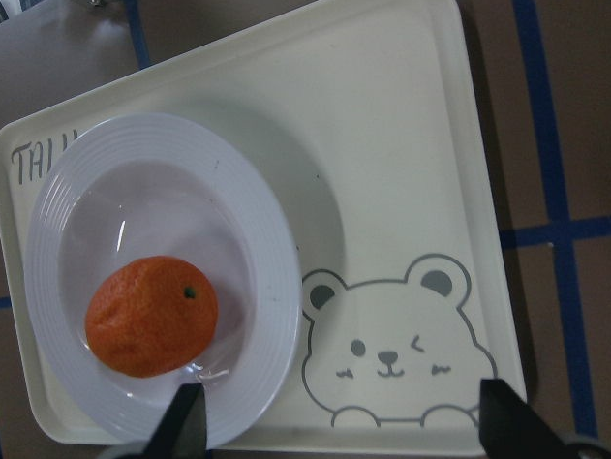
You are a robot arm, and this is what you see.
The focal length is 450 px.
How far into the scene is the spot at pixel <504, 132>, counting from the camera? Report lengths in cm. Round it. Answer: 23 centimeters
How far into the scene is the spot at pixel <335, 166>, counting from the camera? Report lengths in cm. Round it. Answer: 27 centimeters
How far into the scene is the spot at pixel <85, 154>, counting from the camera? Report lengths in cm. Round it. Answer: 31 centimeters
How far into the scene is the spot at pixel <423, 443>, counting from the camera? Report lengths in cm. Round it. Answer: 26 centimeters
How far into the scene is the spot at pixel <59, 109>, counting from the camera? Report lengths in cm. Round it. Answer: 35 centimeters
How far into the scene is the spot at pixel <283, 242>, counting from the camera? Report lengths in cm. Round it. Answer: 26 centimeters
